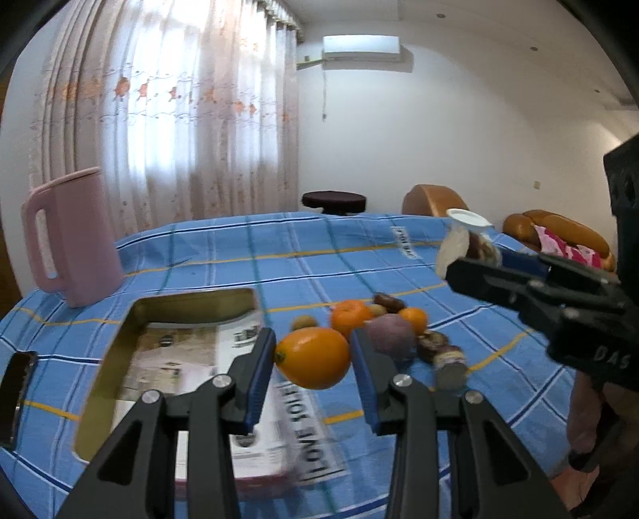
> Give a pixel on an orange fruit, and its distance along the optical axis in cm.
314,357, 11cm
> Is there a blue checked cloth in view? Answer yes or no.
yes
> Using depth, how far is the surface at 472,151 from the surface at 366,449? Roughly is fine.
285cm
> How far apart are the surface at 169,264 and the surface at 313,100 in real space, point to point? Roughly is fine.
256cm
